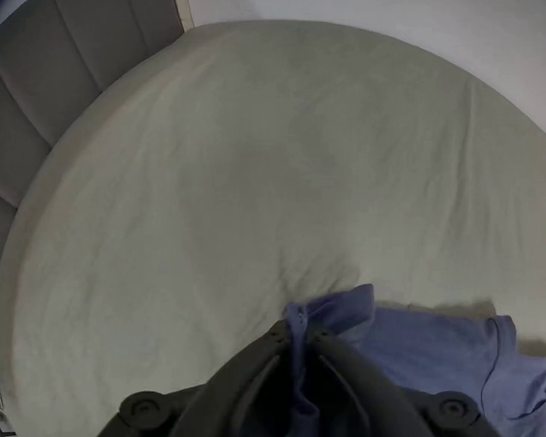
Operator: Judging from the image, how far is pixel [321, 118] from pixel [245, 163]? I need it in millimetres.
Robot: 81
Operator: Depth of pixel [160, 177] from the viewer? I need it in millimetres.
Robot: 165
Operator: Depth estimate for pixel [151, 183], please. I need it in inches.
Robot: 6.4
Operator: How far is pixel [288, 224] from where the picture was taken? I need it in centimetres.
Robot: 13.4
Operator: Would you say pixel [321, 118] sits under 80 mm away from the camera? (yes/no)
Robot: No.
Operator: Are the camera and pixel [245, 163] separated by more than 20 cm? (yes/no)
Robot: No.
